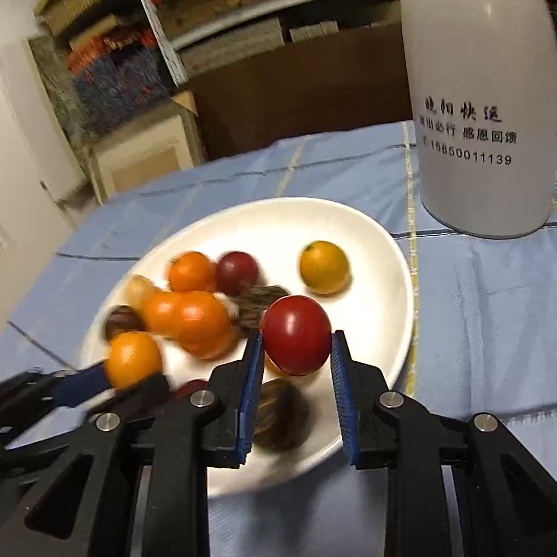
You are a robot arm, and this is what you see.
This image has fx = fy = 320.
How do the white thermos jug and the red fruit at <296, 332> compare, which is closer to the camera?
The red fruit.
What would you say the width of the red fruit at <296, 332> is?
1.0 inches.
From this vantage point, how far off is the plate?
7.8 inches.
